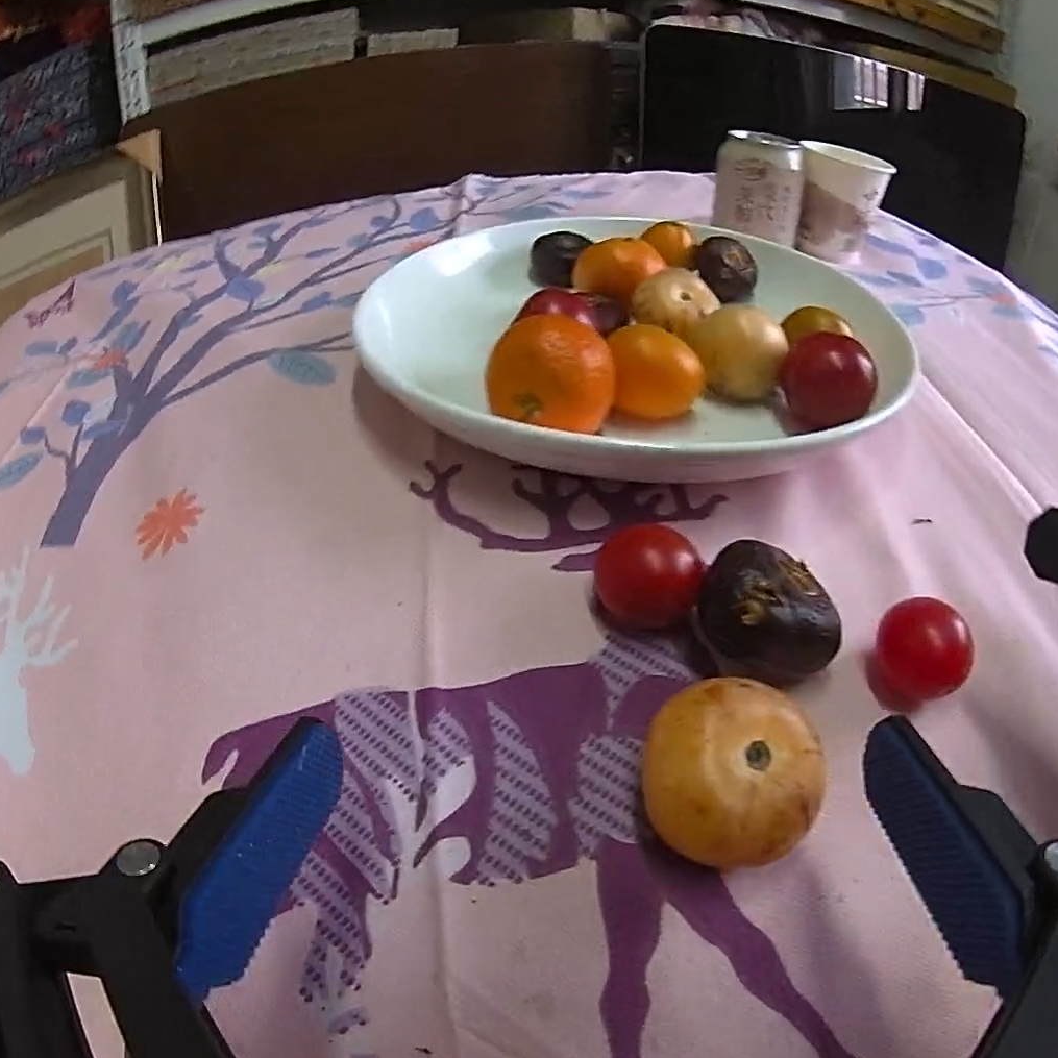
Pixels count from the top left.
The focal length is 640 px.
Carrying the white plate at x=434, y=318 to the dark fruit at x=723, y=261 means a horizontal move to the right in the frame.
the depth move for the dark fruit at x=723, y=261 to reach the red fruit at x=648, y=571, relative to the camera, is closer
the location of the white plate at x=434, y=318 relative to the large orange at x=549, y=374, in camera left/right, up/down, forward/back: 66 mm to the left, 57 mm up and 93 mm forward
